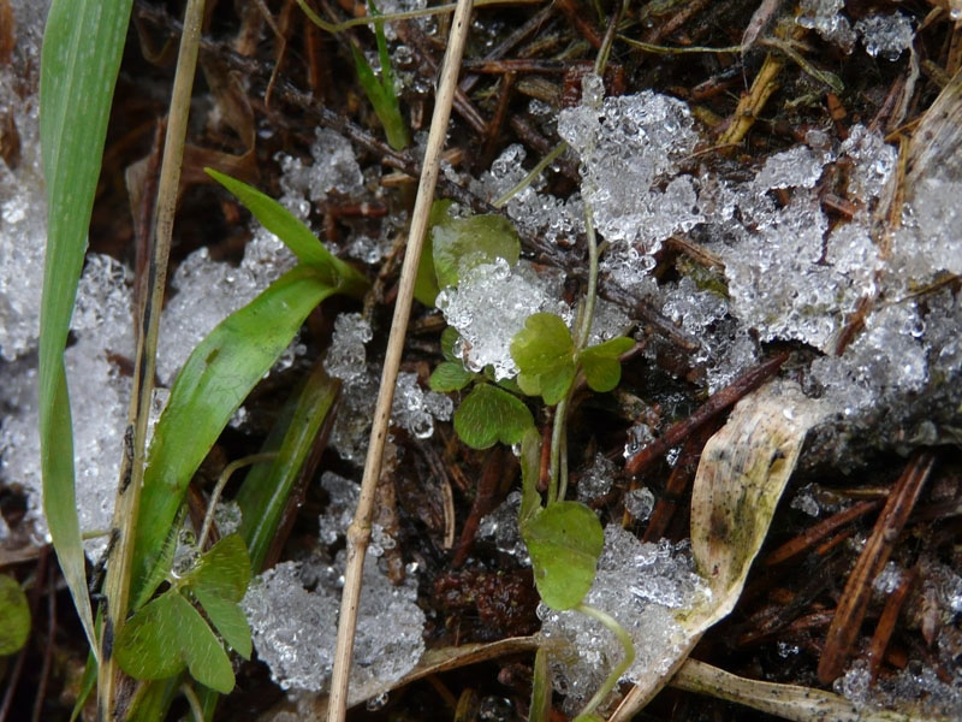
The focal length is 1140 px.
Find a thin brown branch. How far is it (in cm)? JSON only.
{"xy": [871, 567], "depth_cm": 14.1}
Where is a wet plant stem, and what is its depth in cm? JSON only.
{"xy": [579, 345], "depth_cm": 15.0}
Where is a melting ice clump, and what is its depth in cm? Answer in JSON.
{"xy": [315, 607], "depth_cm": 16.3}
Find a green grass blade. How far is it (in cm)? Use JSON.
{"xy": [215, 401], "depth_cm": 15.7}
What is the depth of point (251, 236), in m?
0.181
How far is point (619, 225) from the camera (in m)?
0.153
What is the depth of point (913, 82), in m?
0.146
